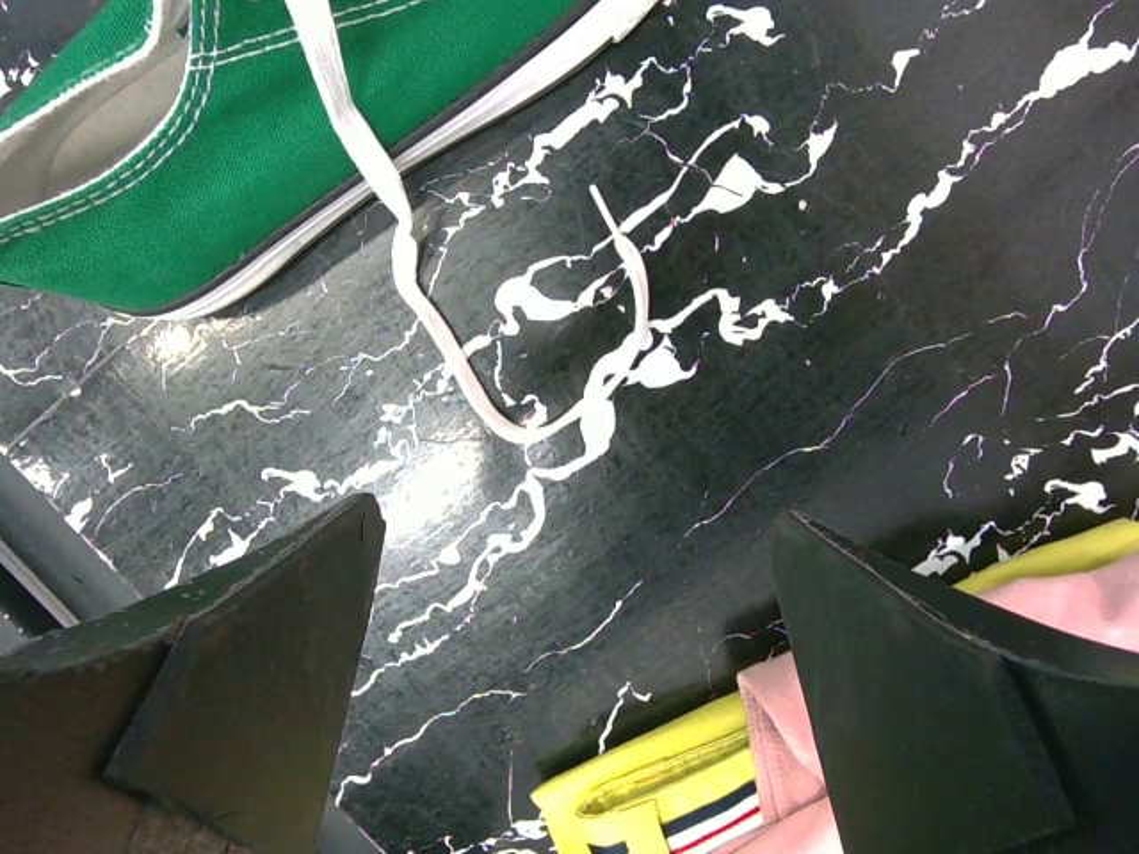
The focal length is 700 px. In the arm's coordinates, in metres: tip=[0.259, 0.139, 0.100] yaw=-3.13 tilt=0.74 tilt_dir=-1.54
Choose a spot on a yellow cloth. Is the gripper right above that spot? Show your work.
Yellow cloth: pixel (650, 781)
Where the gripper would land: (578, 455)
Offset right in the picture ≈ 0.024 m
Offset up in the picture ≈ -0.111 m
Picture right, in the arm's axes = (cos(yaw), sin(yaw)) = (cos(-3.13), sin(-3.13)) = (-1.000, -0.012)
Picture up, in the arm's axes = (-sin(yaw), cos(yaw)) = (0.012, -1.000)
Move = offset right × picture right + offset up × picture up = 0.024 × (-1.000, -0.012) + (-0.111) × (0.012, -1.000) = (-0.025, 0.111) m
Goal = tip + move = (0.259, 0.139) + (-0.025, 0.111) = (0.234, 0.250) m
Distance to move = √((-0.025)² + 0.111²) = 0.114 m
Lined up (within 0.02 m)? 0.114 ≥ 0.02, so no
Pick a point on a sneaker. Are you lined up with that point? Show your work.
Sneaker: pixel (200, 134)
Where the gripper would land: (578, 455)
Offset right in the picture ≈ -0.095 m
Offset up in the picture ≈ 0.092 m
Picture right, in the arm's axes = (cos(yaw), sin(yaw)) = (cos(-3.13), sin(-3.13)) = (-1.000, -0.012)
Picture up, in the arm's axes = (-sin(yaw), cos(yaw)) = (0.012, -1.000)
Move = offset right × picture right + offset up × picture up = -0.095 × (-1.000, -0.012) + 0.092 × (0.012, -1.000) = (0.096, -0.091) m
Goal = tip + move = (0.259, 0.139) + (0.096, -0.091) = (0.355, 0.048) m
Distance to move = √(0.096² + (-0.091)²) = 0.132 m
Lined up (within 0.02 m)? 0.132 ≥ 0.02, so no
